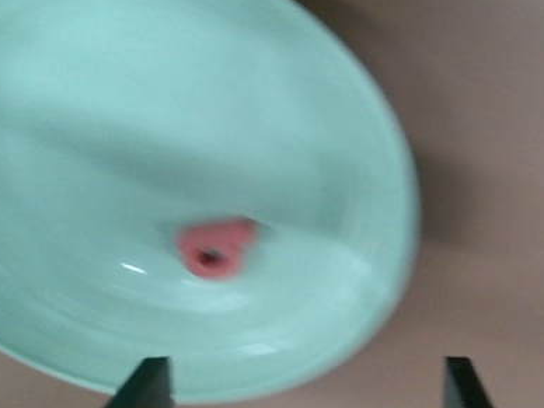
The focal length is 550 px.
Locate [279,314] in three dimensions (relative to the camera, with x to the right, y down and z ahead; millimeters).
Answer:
(4, 49, 249)

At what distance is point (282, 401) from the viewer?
0.300m

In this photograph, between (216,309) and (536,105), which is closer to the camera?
(536,105)

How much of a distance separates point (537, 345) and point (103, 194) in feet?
0.695

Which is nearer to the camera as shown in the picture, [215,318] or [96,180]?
[96,180]

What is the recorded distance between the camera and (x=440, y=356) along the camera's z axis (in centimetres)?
26.6

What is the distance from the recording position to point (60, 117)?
8.33 inches

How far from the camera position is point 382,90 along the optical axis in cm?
19.3

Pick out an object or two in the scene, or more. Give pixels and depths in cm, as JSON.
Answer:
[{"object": "green plate", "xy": [17, 37], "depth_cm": 19.2}]

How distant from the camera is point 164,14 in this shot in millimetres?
182

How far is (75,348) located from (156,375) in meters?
0.135

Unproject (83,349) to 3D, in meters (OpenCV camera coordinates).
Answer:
(-0.087, 0.067, 0.270)

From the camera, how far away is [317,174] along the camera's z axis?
8.19 inches

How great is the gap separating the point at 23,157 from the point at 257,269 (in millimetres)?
103

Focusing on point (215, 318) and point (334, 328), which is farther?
point (215, 318)

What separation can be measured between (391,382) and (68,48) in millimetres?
216

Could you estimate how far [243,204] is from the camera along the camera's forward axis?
222 millimetres

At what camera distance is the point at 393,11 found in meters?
0.176
